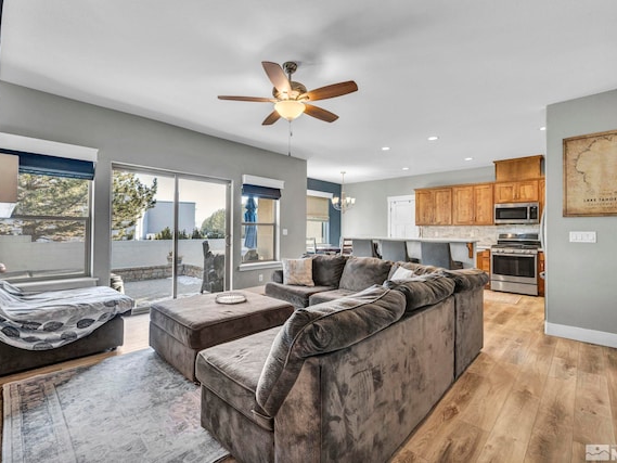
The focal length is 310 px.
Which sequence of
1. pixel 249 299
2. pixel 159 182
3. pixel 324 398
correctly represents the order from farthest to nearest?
1. pixel 159 182
2. pixel 249 299
3. pixel 324 398

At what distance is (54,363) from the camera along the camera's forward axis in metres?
2.63

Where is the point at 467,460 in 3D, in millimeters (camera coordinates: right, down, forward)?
(820, 1178, 1596)

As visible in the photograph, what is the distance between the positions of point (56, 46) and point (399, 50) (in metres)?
2.80

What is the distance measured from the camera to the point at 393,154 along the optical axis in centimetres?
593

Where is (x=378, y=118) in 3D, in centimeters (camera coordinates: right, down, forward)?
(92, -148, 405)

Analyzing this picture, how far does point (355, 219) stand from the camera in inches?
365

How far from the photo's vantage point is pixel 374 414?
1.43 m

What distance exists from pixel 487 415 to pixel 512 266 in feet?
15.1

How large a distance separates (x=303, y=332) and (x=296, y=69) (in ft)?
8.08

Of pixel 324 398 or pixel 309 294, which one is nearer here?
pixel 324 398

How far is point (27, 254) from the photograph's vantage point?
3329mm

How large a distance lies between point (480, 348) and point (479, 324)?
25cm

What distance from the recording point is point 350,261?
4035 millimetres

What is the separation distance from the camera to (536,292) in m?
5.44

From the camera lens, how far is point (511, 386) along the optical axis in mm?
2334

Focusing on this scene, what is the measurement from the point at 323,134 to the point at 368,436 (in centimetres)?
415

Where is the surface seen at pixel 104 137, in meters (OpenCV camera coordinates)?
(-2.49, -1.15, 3.73)

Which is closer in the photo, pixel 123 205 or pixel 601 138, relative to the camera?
pixel 601 138

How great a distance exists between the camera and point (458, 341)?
2.40 metres

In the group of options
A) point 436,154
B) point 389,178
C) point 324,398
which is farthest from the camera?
point 389,178

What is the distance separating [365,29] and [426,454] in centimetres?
274

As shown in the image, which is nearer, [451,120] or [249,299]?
[249,299]
